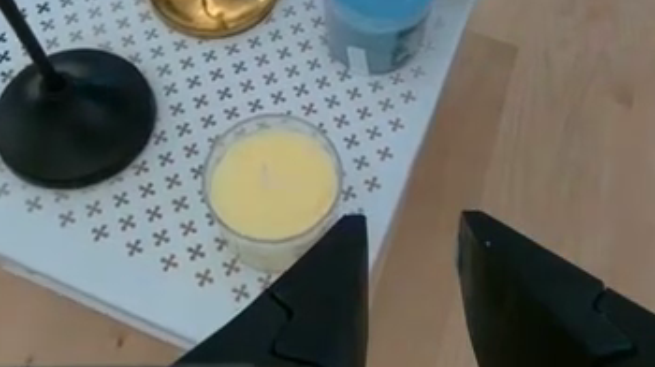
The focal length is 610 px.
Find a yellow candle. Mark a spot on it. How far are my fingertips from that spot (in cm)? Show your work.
Where the fingertips would meet: pixel (407, 234), depth ≈ 11.0 cm
Yellow candle: pixel (272, 182), depth ≈ 21.8 cm
Forward = object depth - fingertip depth = 21.8 - 11.0 = 10.8 cm
Right of the fingertips ≈ -3.9 cm
Down from the fingertips ≈ 0.0 cm
Distance = sqrt(forward^2 + right^2 + down^2) = sqrt(10.8^2 + (-3.9)^2 + 0.0^2) = 11.5 cm
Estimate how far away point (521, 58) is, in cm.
47.0
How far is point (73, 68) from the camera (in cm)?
26.4
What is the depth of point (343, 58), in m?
0.288
